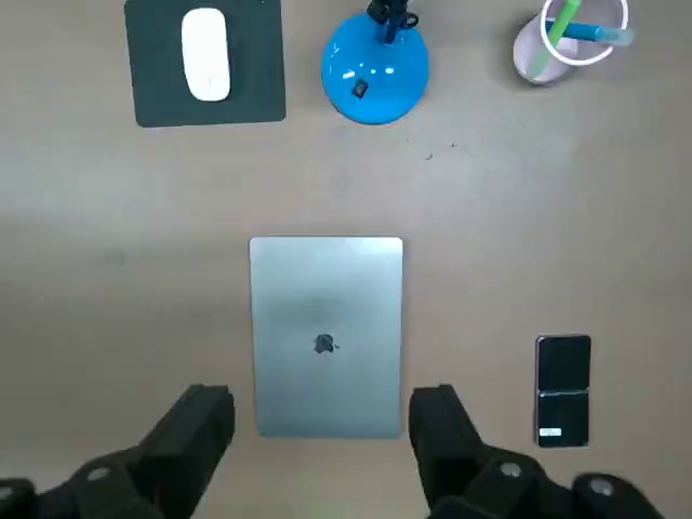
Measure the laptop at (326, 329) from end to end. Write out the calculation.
Actual span: about 30.4 cm
Endpoints: (326, 237), (326, 437)
Span in pixels = 437 - 237 = 200 px
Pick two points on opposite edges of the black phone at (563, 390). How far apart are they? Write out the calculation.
Actual span: about 7.7 cm
Endpoints: (536, 390), (589, 391)
Span in pixels = sqrt((589 - 536)^2 + (391 - 390)^2) = 53 px
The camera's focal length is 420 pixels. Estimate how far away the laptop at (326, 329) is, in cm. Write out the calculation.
Distance = focal length * actual span / span in pixels = 420 * 30.4 / 200 = 63.8 cm
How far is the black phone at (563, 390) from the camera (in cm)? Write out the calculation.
Distance = focal length * actual span / span in pixels = 420 * 7.7 / 53 = 61.0 cm
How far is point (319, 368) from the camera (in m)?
0.61
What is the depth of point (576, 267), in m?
0.58
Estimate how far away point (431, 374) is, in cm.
61.1
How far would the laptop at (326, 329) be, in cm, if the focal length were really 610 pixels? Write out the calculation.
Distance = focal length * actual span / span in pixels = 610 * 30.4 / 200 = 92.7 cm
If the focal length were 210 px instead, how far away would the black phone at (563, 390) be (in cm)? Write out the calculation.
Distance = focal length * actual span / span in pixels = 210 * 7.7 / 53 = 30.5 cm
